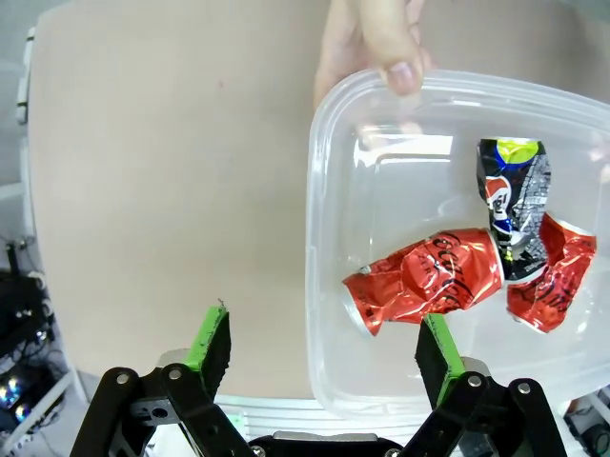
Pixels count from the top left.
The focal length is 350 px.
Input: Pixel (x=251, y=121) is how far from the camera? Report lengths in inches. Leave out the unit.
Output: 14.8
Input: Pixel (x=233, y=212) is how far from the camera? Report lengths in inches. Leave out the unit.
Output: 15.8
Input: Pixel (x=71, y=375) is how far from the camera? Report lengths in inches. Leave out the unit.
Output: 59.3
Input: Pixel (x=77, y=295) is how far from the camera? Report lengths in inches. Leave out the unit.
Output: 17.4
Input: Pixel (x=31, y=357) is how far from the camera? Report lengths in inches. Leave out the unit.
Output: 58.2
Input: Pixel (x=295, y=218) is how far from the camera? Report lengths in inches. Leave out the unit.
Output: 15.8
